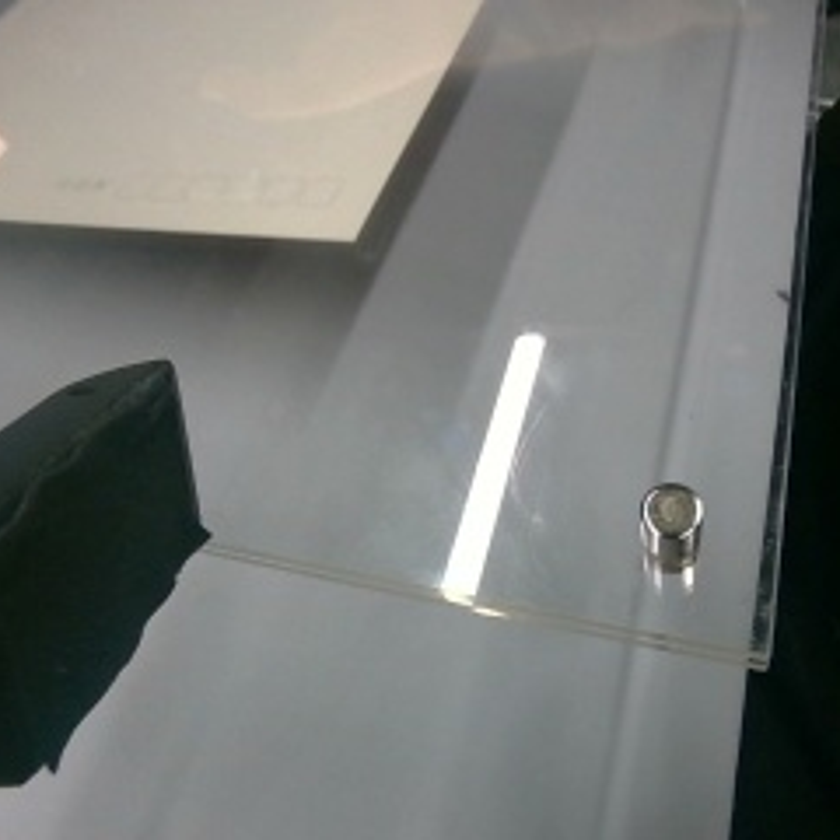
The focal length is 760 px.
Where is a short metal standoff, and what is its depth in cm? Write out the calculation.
Pixel: (670, 526)
Opposite edges: (672, 484), (672, 572)
Apparent size = 572 − 484 = 88 px
True size ≈ 1.8 cm
Distance = focal length × true size ÷ apparent size = 760 × 1.8 ÷ 88 = 15.5 cm
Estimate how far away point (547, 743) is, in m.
0.134
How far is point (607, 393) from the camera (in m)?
0.175
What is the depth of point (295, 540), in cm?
15.8
